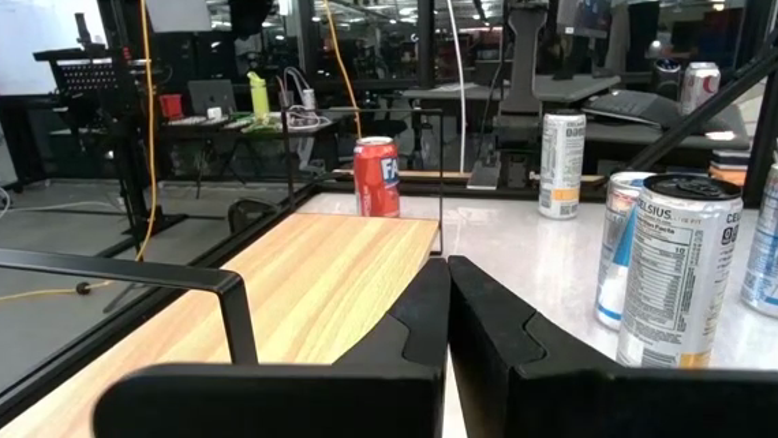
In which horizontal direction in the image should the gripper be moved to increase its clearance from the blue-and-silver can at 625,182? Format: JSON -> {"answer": "left"}
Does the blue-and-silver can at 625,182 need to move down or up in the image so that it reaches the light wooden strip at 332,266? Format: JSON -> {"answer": "down"}
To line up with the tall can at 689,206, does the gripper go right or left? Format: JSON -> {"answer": "right"}
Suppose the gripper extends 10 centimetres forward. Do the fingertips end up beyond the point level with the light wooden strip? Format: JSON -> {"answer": false}
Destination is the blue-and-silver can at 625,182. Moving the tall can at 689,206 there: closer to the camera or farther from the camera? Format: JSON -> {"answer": "farther"}
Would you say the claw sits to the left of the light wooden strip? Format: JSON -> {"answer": false}
